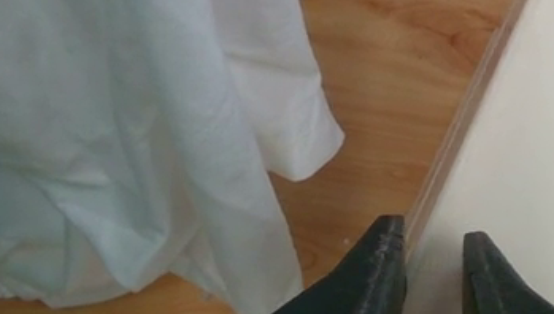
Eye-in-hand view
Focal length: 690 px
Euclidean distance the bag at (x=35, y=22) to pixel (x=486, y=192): 111 millimetres
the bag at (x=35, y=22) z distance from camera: 174 millimetres
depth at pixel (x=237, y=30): 180 millimetres
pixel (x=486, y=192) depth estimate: 154 millimetres
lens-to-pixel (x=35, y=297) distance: 369 millimetres
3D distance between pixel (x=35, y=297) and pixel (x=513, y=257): 282 millimetres
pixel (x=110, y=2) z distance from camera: 144 millimetres
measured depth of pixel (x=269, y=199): 183 millimetres
